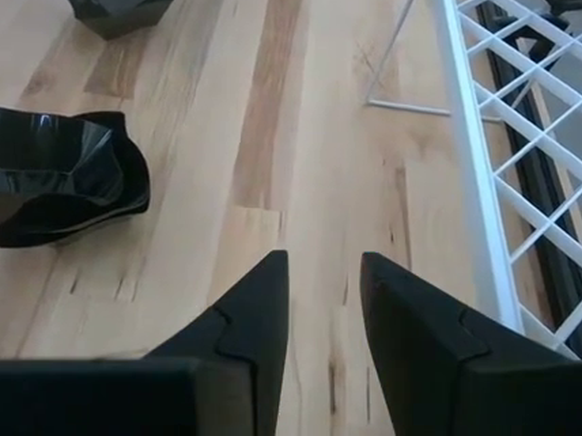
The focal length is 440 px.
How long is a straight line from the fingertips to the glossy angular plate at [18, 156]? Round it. 22 cm
